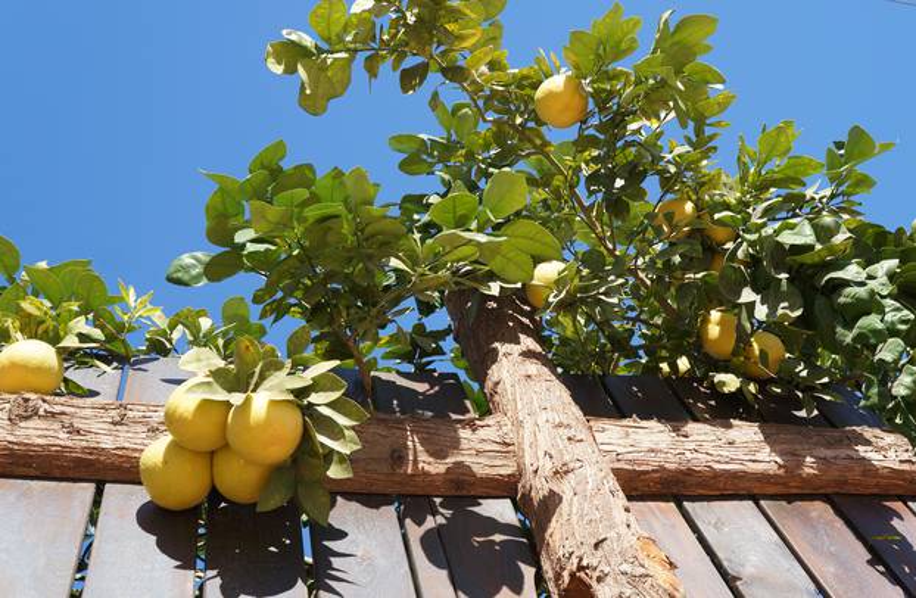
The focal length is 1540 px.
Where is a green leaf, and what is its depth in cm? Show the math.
Position in the image: (532, 239)
Edges: (502, 227), (561, 254)
Size in the image = √((561 − 502)² + (254 − 227)²) = 65 px
Actual size ≈ 9.9 cm
Depth = focal length × actual size ÷ size in the image = 1540 × 9.9 ÷ 65 = 234.6 cm
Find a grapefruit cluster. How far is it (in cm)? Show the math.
Position in the image: (218, 448)
Edges: (140, 476), (301, 417)
Size in the image = √((301 − 140)² + (476 − 417)²) = 171 px
Actual size ≈ 23.0 cm
Depth = focal length × actual size ÷ size in the image = 1540 × 23.0 ÷ 171 = 207.1 cm
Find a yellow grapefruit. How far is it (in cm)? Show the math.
Position in the image: (264, 429)
Edges: (226, 430), (302, 427)
Size in the image = √((302 − 226)² + (430 − 427)²) = 76 px
Actual size ≈ 10.1 cm
Depth = focal length × actual size ÷ size in the image = 1540 × 10.1 ÷ 76 = 204.7 cm
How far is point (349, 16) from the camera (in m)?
2.559
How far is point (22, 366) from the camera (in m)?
2.247
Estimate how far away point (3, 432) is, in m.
2.109
